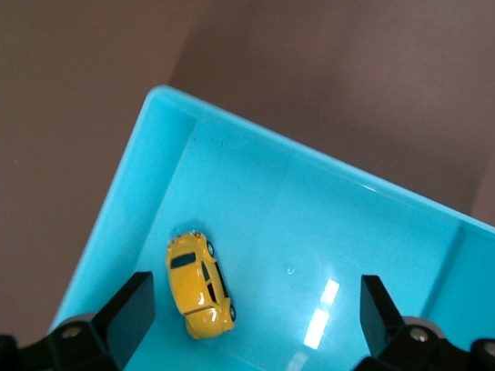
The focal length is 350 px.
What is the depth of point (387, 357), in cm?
9.2
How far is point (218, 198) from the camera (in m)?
0.366
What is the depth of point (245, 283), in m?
0.366
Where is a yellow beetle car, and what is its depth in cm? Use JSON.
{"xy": [196, 284], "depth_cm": 33.0}
